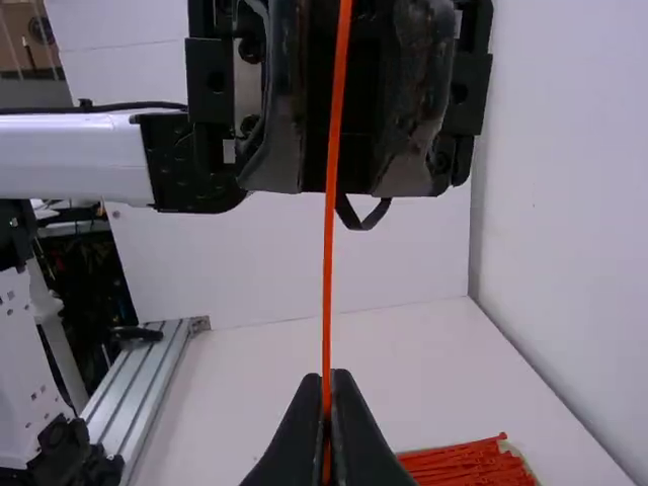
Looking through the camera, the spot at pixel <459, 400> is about 25.8 inches away.
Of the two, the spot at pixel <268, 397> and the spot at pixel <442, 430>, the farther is the spot at pixel <268, 397>.
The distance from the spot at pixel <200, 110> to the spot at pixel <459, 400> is 25.8 inches.
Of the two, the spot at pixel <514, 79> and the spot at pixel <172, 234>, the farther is the spot at pixel <172, 234>.
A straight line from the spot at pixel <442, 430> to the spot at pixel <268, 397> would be 11.7 inches long.
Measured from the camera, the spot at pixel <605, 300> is 21.7 inches away.
